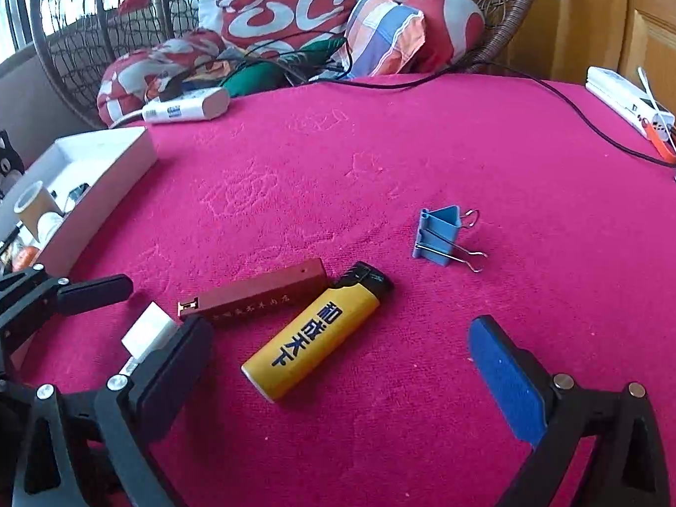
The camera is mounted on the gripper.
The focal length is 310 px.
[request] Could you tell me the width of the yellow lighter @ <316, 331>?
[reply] 2 centimeters
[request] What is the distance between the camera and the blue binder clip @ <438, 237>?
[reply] 14 centimeters
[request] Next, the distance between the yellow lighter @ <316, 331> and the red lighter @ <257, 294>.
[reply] 3 centimeters
